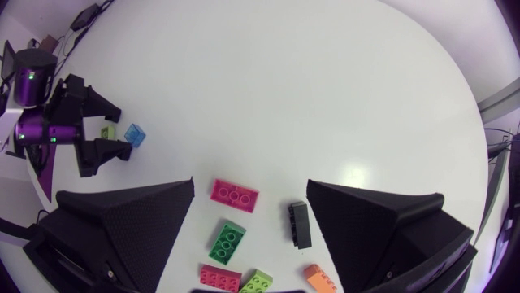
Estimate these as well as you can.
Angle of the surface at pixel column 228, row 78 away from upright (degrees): 90°
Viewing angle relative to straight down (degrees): 11°
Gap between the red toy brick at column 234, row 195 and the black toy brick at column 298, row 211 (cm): 4.5 cm
